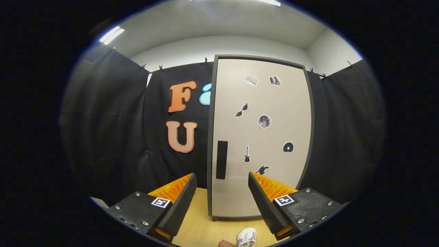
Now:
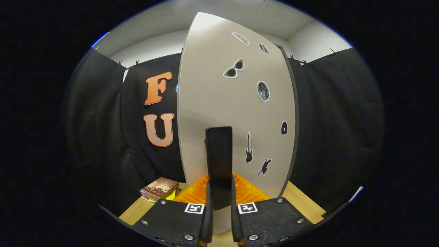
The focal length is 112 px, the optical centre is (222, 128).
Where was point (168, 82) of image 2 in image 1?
[192, 92]
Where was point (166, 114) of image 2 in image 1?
[189, 122]
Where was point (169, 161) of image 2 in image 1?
[185, 166]
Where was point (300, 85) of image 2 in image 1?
[317, 101]
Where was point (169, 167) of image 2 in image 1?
[184, 171]
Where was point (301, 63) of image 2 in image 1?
[321, 76]
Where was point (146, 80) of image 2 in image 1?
[171, 87]
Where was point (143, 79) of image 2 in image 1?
[167, 85]
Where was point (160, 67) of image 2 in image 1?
[185, 75]
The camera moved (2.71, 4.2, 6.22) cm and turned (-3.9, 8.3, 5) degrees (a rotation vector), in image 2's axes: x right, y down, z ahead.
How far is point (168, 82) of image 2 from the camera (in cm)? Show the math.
Match in image 1: (192, 92)
Lens distortion: too large to triangulate
Depth ≈ 79.4 cm
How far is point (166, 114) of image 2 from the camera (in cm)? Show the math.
Match in image 1: (189, 122)
Lens distortion: too large to triangulate
Depth ≈ 79.9 cm
